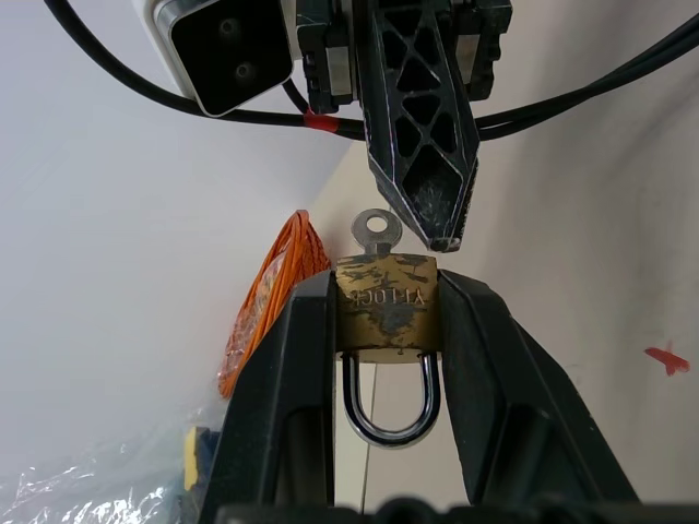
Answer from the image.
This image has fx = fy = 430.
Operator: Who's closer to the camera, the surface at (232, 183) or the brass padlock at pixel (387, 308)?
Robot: brass padlock at pixel (387, 308)
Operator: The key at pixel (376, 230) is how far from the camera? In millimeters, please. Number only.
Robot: 107
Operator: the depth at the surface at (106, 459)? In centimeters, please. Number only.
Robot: 48.8
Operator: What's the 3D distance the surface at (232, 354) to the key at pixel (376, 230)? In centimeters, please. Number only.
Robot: 55.4
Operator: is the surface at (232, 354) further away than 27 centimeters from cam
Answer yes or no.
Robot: yes
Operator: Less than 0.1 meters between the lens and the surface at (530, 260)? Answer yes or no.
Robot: no
